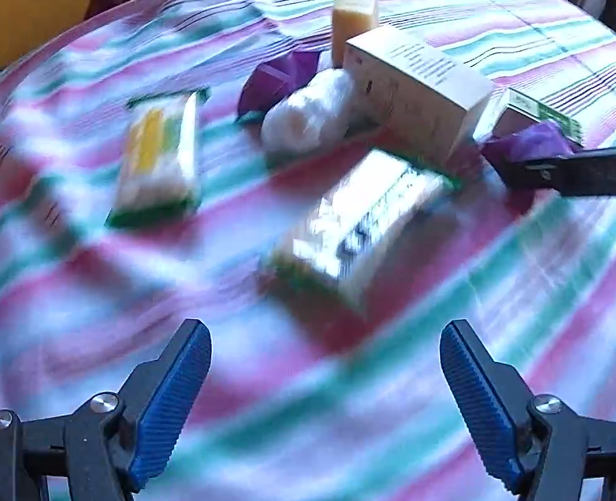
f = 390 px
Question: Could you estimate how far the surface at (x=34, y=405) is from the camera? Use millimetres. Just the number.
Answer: 149

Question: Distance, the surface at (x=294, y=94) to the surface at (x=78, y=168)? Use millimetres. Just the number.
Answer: 151

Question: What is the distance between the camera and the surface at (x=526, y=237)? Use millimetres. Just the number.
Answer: 214

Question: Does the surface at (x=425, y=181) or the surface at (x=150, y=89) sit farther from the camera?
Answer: surface at (x=150, y=89)

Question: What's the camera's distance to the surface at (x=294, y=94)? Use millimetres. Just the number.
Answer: 222

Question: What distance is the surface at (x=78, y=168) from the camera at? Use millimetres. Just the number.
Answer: 223

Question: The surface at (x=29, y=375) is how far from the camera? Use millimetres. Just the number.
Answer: 156

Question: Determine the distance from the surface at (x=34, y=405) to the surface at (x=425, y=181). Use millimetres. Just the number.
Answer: 237

